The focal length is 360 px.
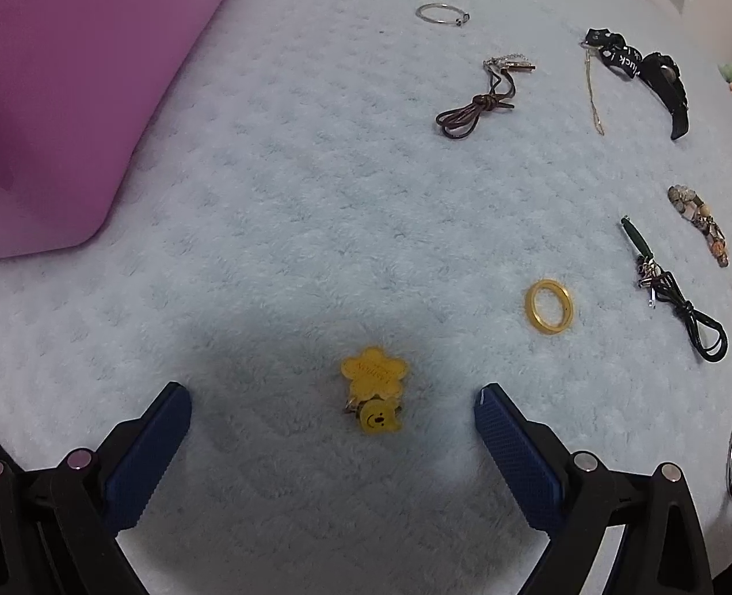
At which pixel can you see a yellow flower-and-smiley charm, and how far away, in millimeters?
(373, 384), 105 millimeters

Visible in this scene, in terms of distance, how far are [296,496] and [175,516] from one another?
4.3cm

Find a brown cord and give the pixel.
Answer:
(471, 111)

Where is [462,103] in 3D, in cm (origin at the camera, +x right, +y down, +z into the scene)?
(5.5, -10.5, 16.7)

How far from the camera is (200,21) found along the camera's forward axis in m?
0.170

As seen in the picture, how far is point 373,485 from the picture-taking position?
0.328ft

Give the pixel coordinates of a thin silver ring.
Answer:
(442, 13)

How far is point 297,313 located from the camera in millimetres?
118

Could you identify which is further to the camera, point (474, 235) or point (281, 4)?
point (281, 4)

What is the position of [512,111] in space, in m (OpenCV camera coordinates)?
(0.087, -0.105, 0.171)

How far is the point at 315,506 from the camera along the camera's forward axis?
0.096 meters

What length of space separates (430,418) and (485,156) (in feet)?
0.396

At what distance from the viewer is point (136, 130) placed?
0.427 ft

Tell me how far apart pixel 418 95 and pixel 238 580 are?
0.229 m

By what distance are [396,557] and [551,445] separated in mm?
61

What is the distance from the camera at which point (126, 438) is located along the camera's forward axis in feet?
0.225

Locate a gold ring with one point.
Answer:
(549, 306)

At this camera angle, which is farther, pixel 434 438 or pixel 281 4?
pixel 281 4

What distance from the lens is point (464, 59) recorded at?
0.188 metres

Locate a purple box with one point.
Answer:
[24, 74]

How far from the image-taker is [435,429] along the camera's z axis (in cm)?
10.8

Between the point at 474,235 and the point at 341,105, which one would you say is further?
the point at 341,105
